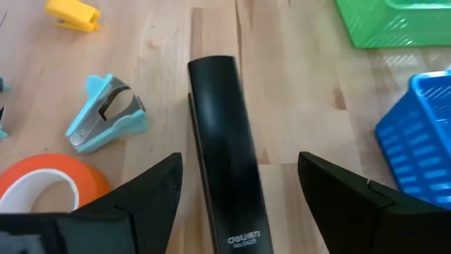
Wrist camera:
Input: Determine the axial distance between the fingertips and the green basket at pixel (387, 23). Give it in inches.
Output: 4.0 in along the approach axis.
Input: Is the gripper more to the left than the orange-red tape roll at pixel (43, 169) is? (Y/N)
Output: N
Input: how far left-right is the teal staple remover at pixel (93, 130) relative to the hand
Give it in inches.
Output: Something like 3.9 in to the left.
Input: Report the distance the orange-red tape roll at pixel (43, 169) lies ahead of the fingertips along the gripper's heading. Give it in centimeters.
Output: Still 1.9 cm.
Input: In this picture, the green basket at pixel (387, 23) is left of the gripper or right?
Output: Right for the green basket at pixel (387, 23).
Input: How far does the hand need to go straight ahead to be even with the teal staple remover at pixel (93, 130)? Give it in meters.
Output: Approximately 0.047 m.
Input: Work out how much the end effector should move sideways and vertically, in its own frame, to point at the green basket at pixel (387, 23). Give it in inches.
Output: The gripper should go 4.7 in to the right and 2.7 in up.
